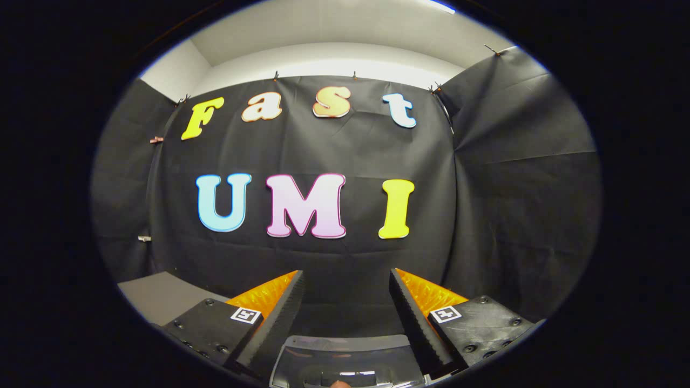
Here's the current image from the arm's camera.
Between the spot at pixel [243, 170] and the black cloth booth wall @ [485, 215], the distance is 42.8 inches.
Along the camera's viewing axis, the black cloth booth wall @ [485, 215] is 22.5 inches out.
The actual distance between the spot at pixel [258, 199] and the spot at pixel [394, 135] is close to 27.4 inches.
The straight-line distance between the spot at pixel [274, 253] and the spot at pixel [304, 305] is 13.7 inches.
The image puts the spot at pixel [341, 248] at a depth of 27.8 inches.
In this image, the depth of the spot at pixel [243, 170] is roughly 26.2 inches.
Along the camera's viewing axis, the spot at pixel [274, 253] is 26.4 inches out.
Measured in 3D, the distance from the spot at pixel [341, 248] to the spot at pixel [378, 146] is 21.1 inches.
